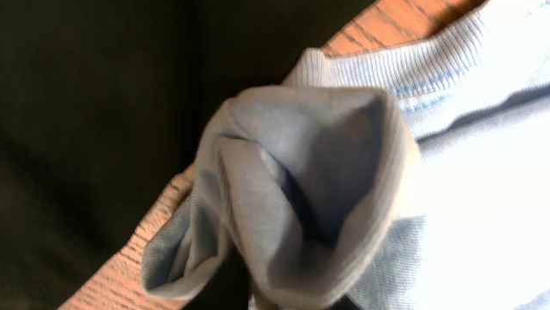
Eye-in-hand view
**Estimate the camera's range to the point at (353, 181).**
3.5 inches

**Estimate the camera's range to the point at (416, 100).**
3.8 inches

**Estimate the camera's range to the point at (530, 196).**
4.4 inches

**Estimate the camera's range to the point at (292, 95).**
3.4 inches

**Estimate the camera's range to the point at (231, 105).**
3.4 inches

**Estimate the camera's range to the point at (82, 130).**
3.3 inches

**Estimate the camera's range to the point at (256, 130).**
3.4 inches

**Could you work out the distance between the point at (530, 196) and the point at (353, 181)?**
3.1 inches

